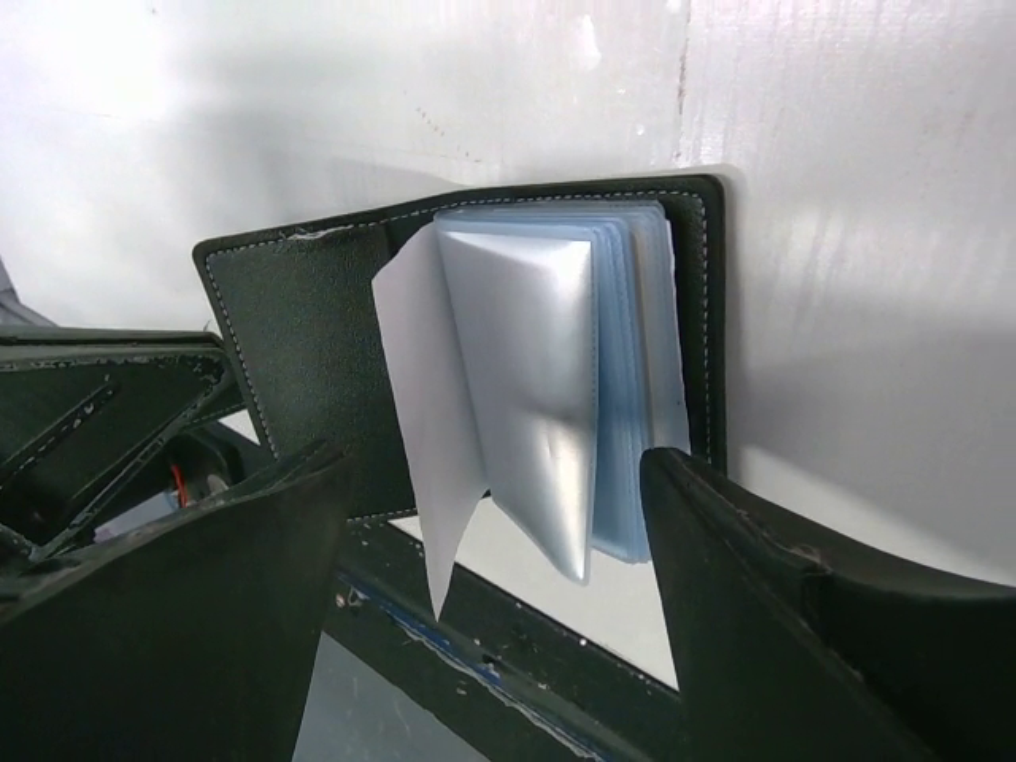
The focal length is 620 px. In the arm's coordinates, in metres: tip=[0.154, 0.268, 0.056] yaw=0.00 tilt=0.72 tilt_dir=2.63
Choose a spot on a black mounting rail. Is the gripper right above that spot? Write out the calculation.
Black mounting rail: pixel (524, 667)
Where the gripper would land: (528, 434)
Error right in the image ≈ -0.022 m
Error up in the image ≈ -0.152 m
Image right, in the arm's axes = (cos(yaw), sin(yaw)) = (cos(0.00), sin(0.00)) = (1.000, 0.000)
Image up, in the arm's axes = (-sin(yaw), cos(yaw)) = (0.000, 1.000)
Move = error right × image right + error up × image up = -0.022 × (1.000, 0.000) + (-0.152) × (0.000, 1.000) = (-0.022, -0.152) m
Goal = tip + move = (0.154, 0.268) + (-0.022, -0.152) = (0.132, 0.116) m
Distance to move = √((-0.022)² + (-0.152)²) = 0.154 m
Lined up (within 0.02 m)? 0.154 ≥ 0.02, so no
